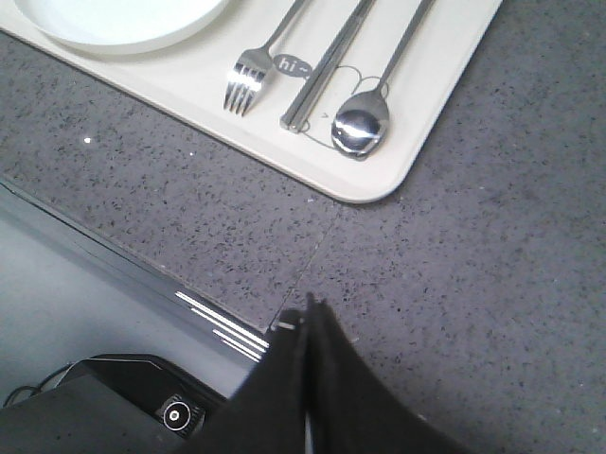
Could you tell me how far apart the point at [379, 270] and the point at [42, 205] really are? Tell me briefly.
Estimated: 22.8 cm.
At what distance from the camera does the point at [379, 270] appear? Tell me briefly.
Maybe 28.6 cm.
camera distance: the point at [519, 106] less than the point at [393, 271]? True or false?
False
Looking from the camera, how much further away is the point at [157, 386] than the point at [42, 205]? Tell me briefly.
Looks like 65.2 cm.
